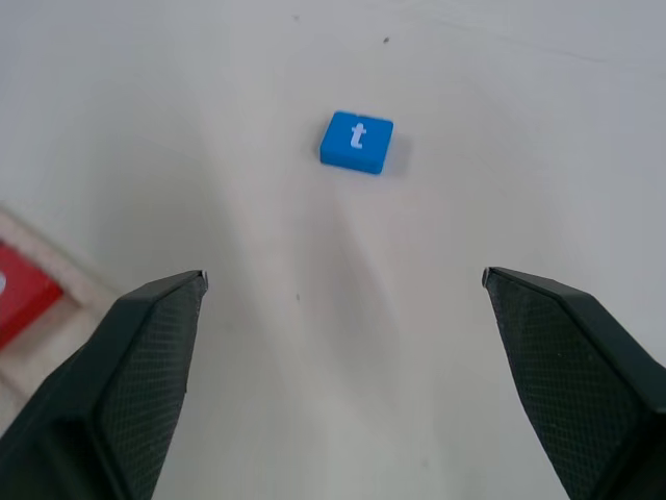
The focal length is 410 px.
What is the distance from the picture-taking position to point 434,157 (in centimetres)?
21.4

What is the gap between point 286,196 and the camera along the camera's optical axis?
198mm

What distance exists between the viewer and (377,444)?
0.452 feet

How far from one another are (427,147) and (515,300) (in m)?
0.145

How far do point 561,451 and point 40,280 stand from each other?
186mm

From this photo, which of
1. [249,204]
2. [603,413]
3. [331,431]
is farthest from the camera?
[249,204]

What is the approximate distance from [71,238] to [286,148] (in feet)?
0.359

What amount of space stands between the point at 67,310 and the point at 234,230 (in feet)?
0.247

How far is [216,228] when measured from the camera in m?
0.187

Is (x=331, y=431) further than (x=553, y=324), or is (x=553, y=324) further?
(x=331, y=431)

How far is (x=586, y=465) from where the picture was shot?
0.065 m

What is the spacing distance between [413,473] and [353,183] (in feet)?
0.421

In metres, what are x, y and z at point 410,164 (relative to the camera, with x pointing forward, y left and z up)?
(0.211, -0.043, 0.044)

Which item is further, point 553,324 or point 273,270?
point 273,270

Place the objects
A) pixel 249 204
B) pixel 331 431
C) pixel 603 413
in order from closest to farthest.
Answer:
1. pixel 603 413
2. pixel 331 431
3. pixel 249 204

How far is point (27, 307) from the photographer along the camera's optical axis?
160mm

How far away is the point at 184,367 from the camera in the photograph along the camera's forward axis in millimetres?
86

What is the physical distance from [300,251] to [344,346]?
4.8cm

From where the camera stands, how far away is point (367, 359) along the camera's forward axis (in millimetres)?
155

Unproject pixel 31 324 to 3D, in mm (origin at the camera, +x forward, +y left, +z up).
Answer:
(163, 118, -30)

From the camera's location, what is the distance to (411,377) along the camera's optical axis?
0.149 m

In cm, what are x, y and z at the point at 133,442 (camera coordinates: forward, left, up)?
(6.3, 3.0, -3.0)
